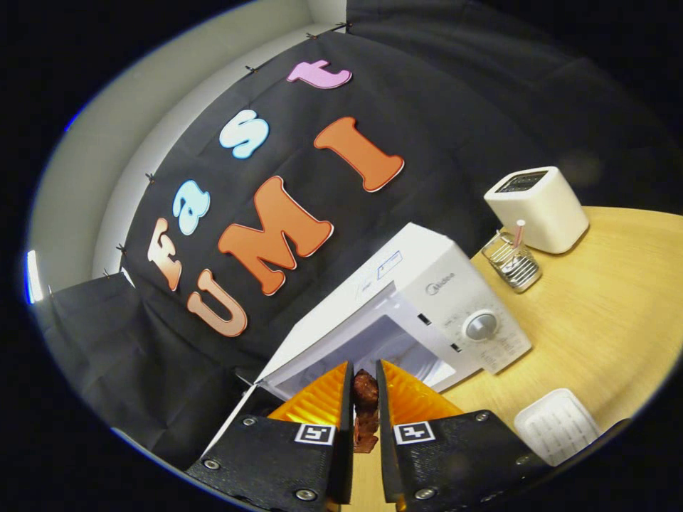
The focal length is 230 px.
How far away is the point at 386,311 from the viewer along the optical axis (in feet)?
0.839

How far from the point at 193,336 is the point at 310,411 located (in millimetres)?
1028

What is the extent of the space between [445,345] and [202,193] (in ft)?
3.074

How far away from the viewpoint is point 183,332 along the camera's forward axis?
0.795m

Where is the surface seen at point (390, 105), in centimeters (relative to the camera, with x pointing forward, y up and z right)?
(58.1, 56.5, 14.7)

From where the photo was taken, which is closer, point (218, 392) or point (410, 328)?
point (410, 328)

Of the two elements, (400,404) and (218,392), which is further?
(218,392)

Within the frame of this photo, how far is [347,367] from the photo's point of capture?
0.412 ft

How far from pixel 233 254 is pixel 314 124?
0.587m

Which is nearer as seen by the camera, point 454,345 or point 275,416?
point 275,416

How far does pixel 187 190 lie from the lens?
2.467 feet

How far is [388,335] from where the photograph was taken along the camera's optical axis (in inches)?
19.91

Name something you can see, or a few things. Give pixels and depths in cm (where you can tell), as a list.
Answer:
- small white dish (556, 424)
- white box-shaped appliance (538, 205): 26.1 cm
- white microwave (434, 298): 21.2 cm
- wire rack (512, 259)
- wooden table (616, 319)

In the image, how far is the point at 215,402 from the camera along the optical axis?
782mm

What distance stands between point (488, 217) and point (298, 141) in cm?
67.5

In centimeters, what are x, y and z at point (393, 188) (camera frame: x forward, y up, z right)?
(63.9, 23.2, 15.3)

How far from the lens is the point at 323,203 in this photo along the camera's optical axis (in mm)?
679

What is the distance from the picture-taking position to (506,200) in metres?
0.346
